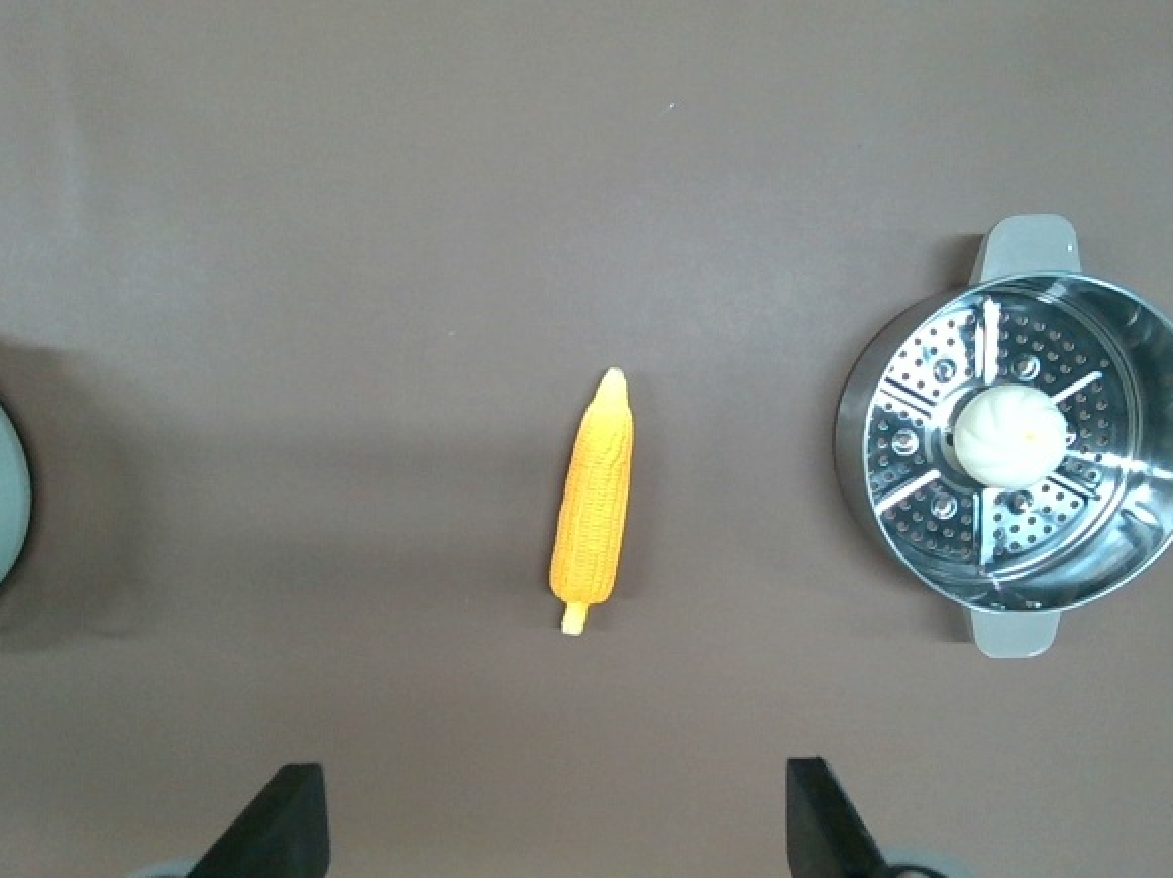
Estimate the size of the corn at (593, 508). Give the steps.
True span: about 20.7 cm
Opposite edges: (572, 634), (617, 368)
Apparent span = sqrt((617 - 572)^2 + (634 - 368)^2) = 270 px
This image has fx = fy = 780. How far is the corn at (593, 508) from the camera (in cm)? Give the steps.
Distance from the camera = focal length * true span / apparent span = 780 * 20.7 / 270 = 59.8 cm
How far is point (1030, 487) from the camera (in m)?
0.592
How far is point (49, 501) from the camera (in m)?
0.628
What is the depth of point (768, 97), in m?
0.567
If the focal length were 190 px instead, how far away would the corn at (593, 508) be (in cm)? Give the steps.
Distance from the camera = focal length * true span / apparent span = 190 * 20.7 / 270 = 14.6 cm
